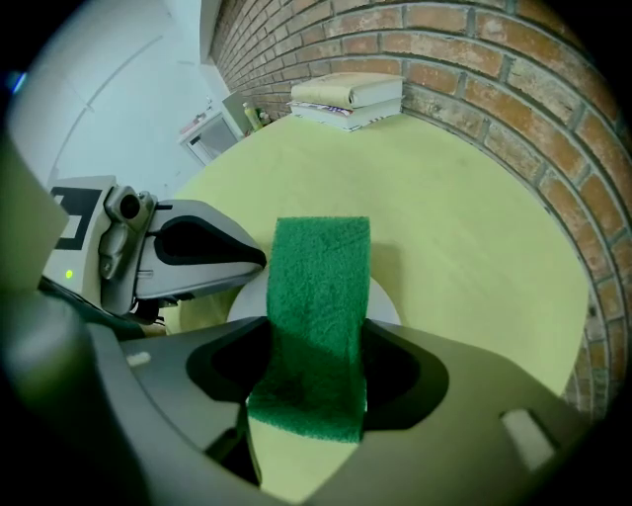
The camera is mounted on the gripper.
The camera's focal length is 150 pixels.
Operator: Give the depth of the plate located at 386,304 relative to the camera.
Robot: 4.0 inches.
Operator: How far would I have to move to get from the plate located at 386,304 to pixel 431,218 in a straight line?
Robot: 4.1 inches.
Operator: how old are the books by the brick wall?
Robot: there's no way to tell their age from the photo.
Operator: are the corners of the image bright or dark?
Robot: dark, nearly black
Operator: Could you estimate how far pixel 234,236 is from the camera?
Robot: 4.6 inches.
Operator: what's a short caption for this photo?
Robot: robot gripper holding something over a table
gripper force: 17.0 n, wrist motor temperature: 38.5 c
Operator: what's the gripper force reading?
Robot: 17.0 n
